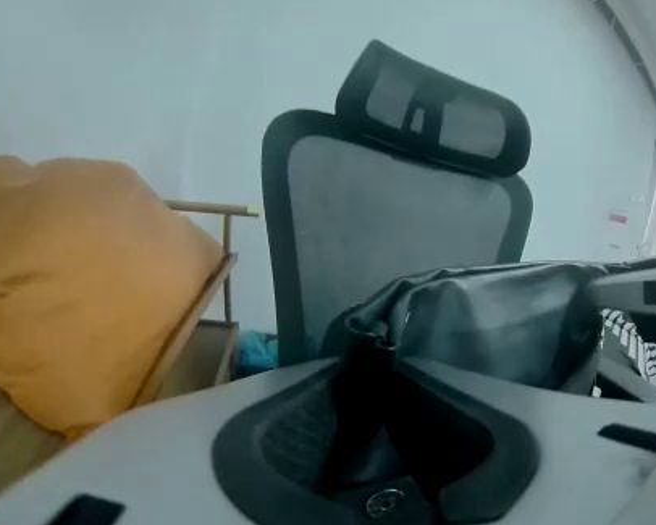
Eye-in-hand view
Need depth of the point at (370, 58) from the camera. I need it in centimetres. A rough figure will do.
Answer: around 27 cm
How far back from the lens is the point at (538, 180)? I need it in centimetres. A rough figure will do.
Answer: around 96 cm
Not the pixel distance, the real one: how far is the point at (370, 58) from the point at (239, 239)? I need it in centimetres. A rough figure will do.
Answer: around 69 cm
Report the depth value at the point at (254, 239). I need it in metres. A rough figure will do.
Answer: around 0.84 m
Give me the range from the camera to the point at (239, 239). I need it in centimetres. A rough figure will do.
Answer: around 83 cm
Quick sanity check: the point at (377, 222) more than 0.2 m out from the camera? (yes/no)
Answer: yes
